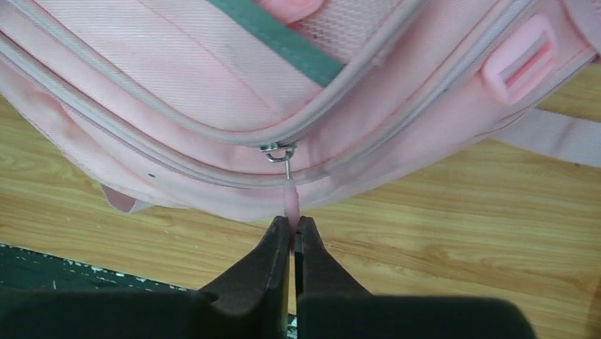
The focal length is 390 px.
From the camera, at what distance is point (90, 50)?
0.133 meters

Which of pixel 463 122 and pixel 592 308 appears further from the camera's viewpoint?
pixel 592 308

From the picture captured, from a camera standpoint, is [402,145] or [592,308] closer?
[402,145]

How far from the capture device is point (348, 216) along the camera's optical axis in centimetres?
27.4

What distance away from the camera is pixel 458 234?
0.852ft

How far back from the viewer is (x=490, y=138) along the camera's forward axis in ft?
0.797

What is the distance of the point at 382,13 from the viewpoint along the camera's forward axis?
0.367 feet

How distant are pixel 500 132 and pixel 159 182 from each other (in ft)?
0.660

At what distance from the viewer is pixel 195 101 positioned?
0.437ft

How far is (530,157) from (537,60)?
139 millimetres

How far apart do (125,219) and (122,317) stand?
0.314 metres

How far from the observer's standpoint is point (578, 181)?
23.6 centimetres

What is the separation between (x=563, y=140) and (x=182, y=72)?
0.225 meters

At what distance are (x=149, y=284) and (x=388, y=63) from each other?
28.7cm

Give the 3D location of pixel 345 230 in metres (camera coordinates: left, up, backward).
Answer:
(-0.033, -0.044, -0.277)

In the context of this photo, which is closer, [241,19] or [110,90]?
[241,19]

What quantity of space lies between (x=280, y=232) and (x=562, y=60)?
10.7 cm

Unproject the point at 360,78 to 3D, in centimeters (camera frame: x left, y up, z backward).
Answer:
(-1.9, 2.8, -11.9)

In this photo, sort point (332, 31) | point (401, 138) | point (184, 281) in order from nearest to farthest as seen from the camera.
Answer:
point (332, 31), point (401, 138), point (184, 281)

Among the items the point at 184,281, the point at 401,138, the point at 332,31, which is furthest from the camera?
the point at 184,281

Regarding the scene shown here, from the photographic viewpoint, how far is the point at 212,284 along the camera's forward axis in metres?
0.084

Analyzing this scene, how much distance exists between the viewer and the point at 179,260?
31.5 cm

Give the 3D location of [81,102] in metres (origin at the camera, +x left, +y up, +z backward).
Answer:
(0.080, 0.024, -0.144)
